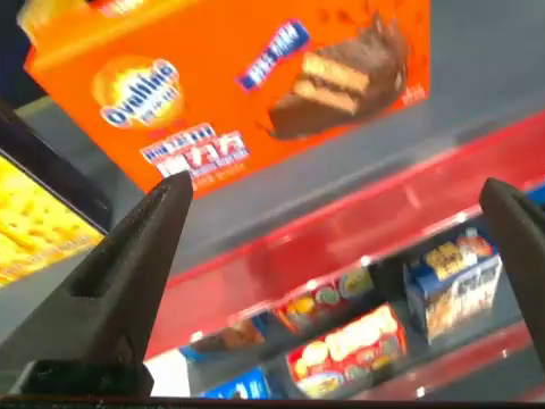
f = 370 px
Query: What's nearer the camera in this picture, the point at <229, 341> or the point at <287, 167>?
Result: The point at <287, 167>
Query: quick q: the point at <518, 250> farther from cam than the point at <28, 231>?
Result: No
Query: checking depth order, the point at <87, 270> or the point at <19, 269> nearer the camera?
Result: The point at <87, 270>
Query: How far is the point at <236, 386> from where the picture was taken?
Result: 470 mm
